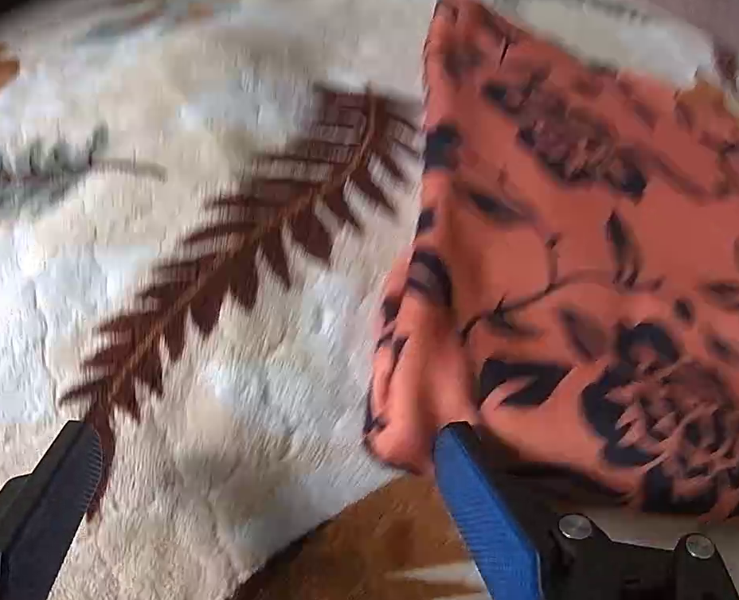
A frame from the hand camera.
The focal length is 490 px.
Question: What's the range from the camera to pixel (397, 122) in millimeters? Leave out the unit.
Answer: 221

Question: What's the camera depth reading for pixel (218, 541) in millimeters? Leave out the unit.
Answer: 114

Question: Pixel (57, 117) is how far from the camera in millimeters? Leave out the unit.
Answer: 199

Question: Under 200mm from the camera, pixel (260, 226)? Answer yes or no.
Answer: yes

